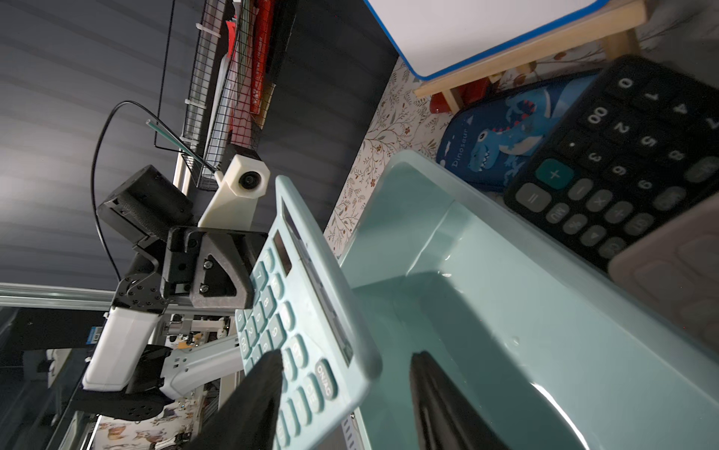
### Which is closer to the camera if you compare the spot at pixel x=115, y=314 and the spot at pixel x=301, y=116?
The spot at pixel x=115, y=314 is closest.

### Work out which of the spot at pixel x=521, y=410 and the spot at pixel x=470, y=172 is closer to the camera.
It looks like the spot at pixel x=521, y=410 is nearer.

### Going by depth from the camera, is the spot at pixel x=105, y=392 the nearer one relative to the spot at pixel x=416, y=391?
no

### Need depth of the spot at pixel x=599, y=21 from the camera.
Roughly 17.9 cm.

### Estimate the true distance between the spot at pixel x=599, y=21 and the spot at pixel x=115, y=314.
I get 53.7 cm.

